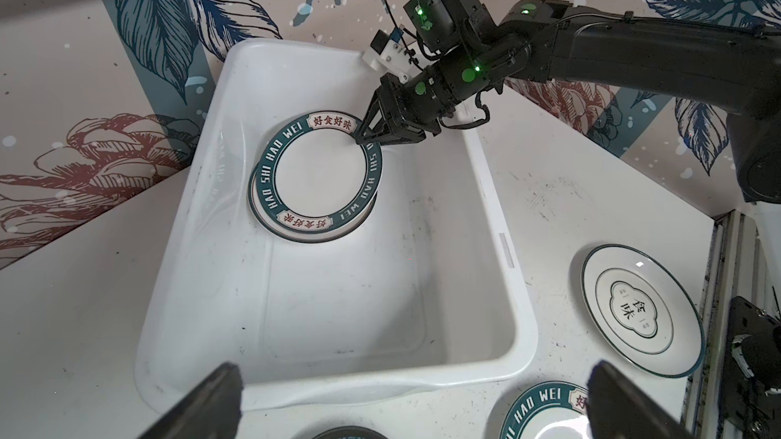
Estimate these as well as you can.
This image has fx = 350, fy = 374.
Can you measure the plastic bin @ <385, 312> to the lettered plate @ <316, 175>? Round it. Reply in plain English. My estimate is 8 inches.
I need the width of the lettered plate @ <316, 175>. Round it. Reply in plain English. Looks like 7 inches.
What distance is the lettered plate @ <316, 175> from the camera at? Round it. Reply in plain English. 20 inches from the camera.
